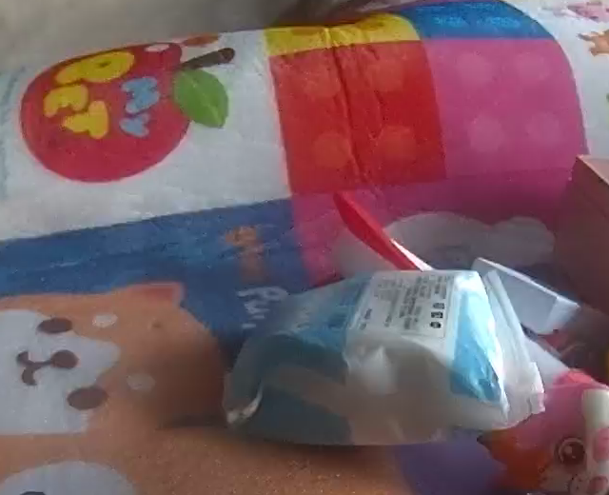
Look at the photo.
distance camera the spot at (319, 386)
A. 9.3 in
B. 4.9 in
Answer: A
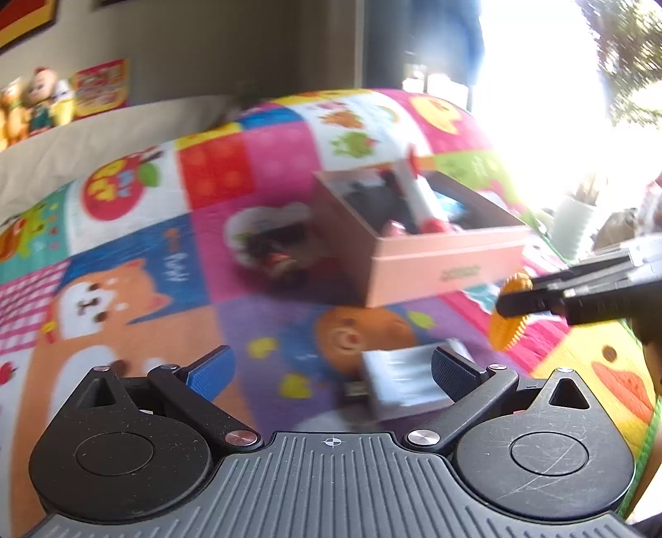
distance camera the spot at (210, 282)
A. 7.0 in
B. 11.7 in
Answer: B
